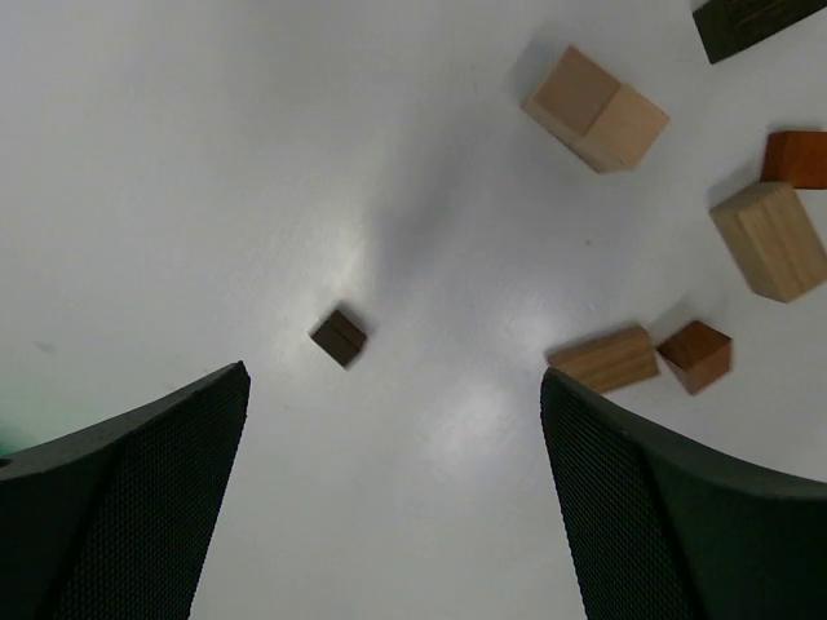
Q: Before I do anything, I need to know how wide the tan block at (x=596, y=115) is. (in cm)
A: 4.0
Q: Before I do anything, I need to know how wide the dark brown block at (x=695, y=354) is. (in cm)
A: 3.2
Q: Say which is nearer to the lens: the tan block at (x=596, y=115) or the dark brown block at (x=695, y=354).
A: tan block
